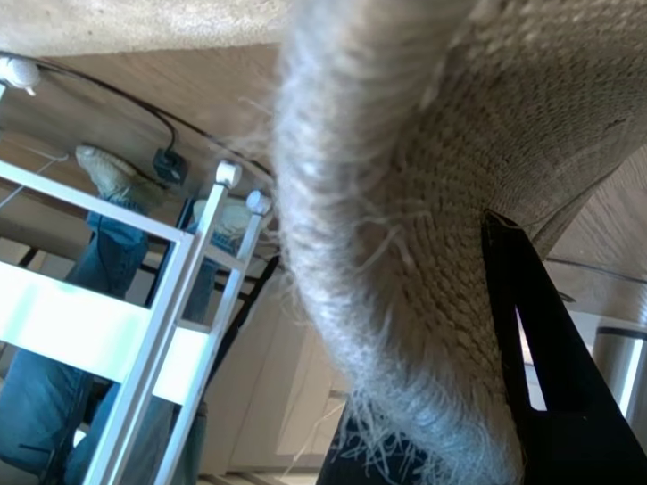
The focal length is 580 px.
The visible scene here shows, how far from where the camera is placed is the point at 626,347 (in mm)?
1339

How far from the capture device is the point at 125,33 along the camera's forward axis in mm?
694

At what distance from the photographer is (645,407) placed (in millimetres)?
1271

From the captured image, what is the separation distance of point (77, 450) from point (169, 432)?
182 millimetres

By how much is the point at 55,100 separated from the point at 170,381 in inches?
21.79

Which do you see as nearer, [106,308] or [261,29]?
[261,29]

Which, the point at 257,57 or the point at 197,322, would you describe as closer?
the point at 257,57

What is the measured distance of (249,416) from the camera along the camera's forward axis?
225.4 centimetres

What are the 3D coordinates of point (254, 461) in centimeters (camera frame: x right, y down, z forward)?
(-26.2, 86.2, 231.4)

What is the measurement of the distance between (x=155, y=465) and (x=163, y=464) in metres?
0.100

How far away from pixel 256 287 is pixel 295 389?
0.747m

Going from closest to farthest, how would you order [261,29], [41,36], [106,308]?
[261,29], [41,36], [106,308]

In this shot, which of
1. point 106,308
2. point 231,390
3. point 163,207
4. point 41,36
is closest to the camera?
point 41,36

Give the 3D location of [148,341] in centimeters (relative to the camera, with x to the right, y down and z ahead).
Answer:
(-28.8, 16.8, 102.2)

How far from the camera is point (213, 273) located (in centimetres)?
124.0

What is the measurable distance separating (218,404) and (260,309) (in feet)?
1.199

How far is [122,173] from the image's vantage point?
141.2 centimetres

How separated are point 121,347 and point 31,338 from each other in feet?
0.778

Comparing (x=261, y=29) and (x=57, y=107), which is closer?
(x=261, y=29)

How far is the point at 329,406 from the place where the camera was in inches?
102.28

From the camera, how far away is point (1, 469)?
1315mm

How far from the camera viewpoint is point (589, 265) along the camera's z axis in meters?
0.947

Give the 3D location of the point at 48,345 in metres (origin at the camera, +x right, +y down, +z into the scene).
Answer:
(-0.539, 0.207, 1.238)
